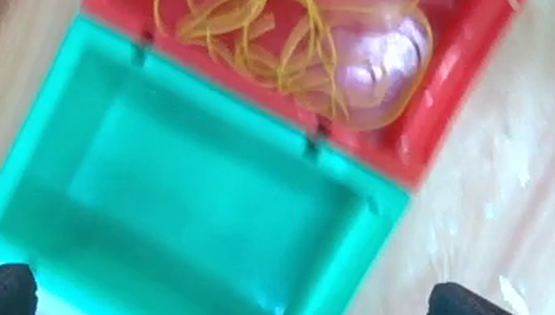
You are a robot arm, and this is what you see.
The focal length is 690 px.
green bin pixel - column 182, row 177
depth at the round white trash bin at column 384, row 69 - not in view
